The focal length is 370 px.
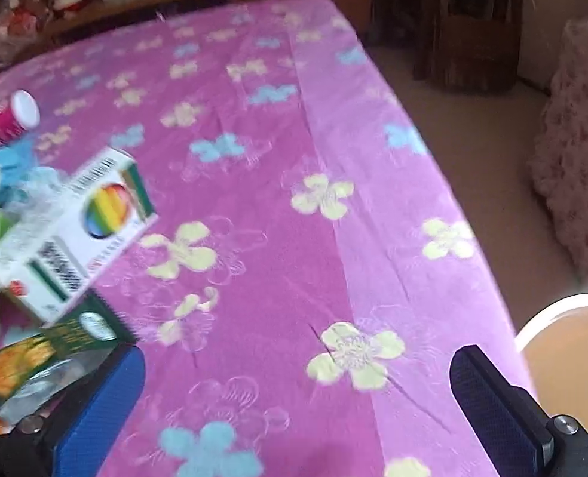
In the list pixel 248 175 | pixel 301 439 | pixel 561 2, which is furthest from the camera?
pixel 561 2

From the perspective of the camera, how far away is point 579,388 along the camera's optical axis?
0.999 feet

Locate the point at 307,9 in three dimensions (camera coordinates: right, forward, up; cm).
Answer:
(2.2, 51.6, 37.4)

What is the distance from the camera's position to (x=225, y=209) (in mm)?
226

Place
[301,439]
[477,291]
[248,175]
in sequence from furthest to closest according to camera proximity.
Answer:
[248,175]
[477,291]
[301,439]

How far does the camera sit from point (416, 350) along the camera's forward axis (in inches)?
6.32

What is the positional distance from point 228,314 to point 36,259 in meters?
0.104

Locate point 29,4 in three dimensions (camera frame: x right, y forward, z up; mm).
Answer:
(-1049, 944, 928)

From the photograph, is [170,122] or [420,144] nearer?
[420,144]

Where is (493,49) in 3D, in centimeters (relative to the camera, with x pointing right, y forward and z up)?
(71.9, 105.7, 68.4)

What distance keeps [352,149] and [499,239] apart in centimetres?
65.0

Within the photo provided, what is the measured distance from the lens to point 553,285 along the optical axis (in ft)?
2.149

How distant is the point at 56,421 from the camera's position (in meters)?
0.064

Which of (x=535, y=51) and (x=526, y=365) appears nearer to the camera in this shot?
(x=526, y=365)

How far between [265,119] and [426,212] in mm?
154

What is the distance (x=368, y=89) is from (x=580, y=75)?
586mm

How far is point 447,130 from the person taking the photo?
1025 millimetres

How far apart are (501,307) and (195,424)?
0.534 ft

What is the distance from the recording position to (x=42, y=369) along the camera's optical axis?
0.128m

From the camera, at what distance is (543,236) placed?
74.0 cm

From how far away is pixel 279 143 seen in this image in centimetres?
26.8

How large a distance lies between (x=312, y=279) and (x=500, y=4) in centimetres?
145.5

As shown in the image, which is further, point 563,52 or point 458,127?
point 458,127
